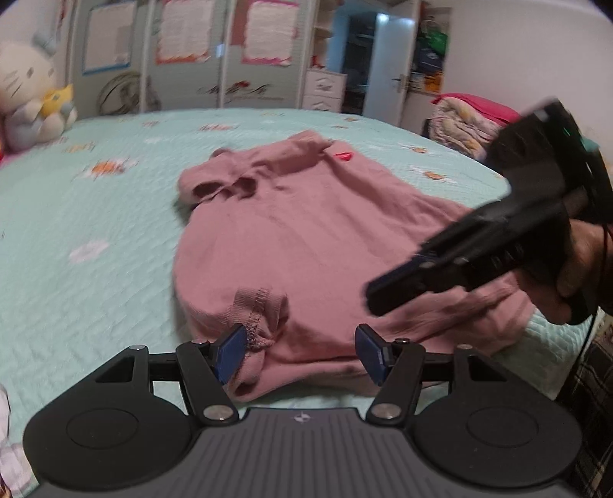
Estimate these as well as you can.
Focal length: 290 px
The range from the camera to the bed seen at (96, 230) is twenty-nine centimetres.
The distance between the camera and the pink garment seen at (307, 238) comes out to thirty-two centimetres.
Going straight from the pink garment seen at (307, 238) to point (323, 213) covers seven centimetres.
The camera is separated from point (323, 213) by thirty-eight centimetres.
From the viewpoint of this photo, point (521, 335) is twenty-one centimetres away.
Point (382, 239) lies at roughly thirty-two centimetres from the camera.
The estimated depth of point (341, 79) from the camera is two hundred thirty-one centimetres.
